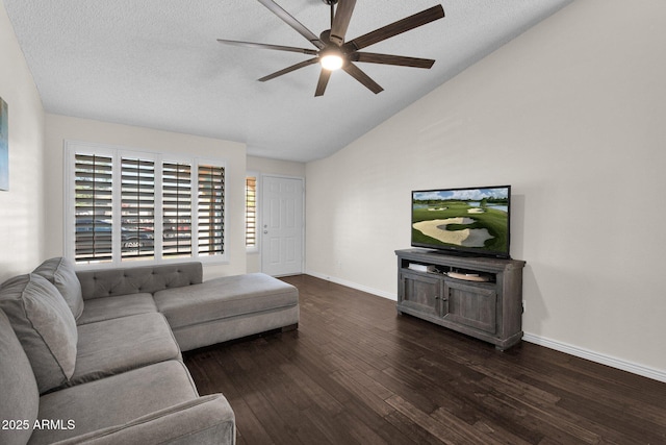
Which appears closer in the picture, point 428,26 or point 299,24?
point 299,24

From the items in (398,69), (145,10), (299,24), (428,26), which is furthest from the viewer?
(398,69)

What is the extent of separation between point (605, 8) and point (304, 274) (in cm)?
562

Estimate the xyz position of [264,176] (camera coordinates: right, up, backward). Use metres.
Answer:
(-1.33, 0.89, -5.77)

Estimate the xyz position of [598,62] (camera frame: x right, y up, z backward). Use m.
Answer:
(2.33, 1.41, -2.59)

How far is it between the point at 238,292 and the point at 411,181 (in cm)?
270

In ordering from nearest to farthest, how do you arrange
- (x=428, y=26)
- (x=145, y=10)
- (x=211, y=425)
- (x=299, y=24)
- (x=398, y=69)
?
(x=211, y=425) → (x=299, y=24) → (x=145, y=10) → (x=428, y=26) → (x=398, y=69)

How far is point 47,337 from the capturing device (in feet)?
4.30

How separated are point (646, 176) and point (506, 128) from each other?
1232mm

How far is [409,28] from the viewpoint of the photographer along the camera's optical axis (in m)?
1.81

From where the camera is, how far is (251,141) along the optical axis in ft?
15.4

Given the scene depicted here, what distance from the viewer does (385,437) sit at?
1670mm

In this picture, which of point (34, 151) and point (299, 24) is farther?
point (34, 151)

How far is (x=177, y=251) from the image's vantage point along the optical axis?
162 inches

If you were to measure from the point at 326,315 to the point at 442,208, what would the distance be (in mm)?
1925

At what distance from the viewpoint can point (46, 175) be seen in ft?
10.9

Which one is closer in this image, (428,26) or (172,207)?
(428,26)

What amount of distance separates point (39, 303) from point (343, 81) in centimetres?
318

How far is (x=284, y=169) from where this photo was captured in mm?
6051

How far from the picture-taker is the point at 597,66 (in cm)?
260

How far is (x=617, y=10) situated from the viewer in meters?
2.51

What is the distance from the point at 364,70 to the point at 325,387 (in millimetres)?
3110

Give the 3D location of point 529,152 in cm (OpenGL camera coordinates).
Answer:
(201, 71, -303)
